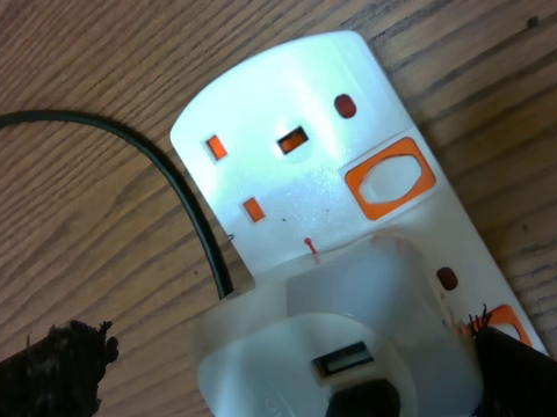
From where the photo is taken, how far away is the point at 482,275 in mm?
102

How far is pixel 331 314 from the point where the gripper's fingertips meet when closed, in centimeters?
2.3

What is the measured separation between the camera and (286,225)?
11.1 cm

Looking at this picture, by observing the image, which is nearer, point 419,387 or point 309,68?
point 419,387

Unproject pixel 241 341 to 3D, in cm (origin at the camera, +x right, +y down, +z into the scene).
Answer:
(-0.8, 3.1, 8.8)

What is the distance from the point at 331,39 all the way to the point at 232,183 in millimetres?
49

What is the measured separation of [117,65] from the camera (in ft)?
0.49

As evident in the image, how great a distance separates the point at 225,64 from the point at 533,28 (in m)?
0.10

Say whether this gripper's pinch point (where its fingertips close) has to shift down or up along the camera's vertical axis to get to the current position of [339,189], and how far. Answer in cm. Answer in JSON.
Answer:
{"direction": "up", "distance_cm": 4.0}

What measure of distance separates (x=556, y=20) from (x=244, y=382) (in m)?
0.13

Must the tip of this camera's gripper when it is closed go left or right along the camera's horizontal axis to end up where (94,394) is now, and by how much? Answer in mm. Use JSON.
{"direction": "left", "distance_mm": 48}

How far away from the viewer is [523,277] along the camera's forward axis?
0.385ft

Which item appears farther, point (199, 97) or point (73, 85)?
point (73, 85)

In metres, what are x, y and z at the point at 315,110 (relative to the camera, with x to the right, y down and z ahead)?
(0.010, -0.027, 0.102)

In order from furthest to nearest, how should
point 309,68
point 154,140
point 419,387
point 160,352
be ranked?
point 160,352
point 154,140
point 309,68
point 419,387

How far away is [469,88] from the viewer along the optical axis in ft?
0.36

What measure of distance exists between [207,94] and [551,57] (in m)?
0.10

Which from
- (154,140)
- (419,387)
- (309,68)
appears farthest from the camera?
(154,140)

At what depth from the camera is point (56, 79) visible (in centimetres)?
16.3

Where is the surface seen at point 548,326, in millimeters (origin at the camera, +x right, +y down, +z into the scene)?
(87, 38, 118)

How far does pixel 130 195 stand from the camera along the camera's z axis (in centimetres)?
16.3

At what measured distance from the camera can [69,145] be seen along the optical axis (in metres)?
0.17

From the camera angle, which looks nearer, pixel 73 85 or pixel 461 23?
pixel 461 23

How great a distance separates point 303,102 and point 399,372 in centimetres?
7.0

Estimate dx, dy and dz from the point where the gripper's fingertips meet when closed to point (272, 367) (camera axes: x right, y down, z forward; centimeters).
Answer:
(-0.4, 0.2, -0.9)

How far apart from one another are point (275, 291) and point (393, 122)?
55mm

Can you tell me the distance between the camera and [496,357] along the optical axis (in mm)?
83
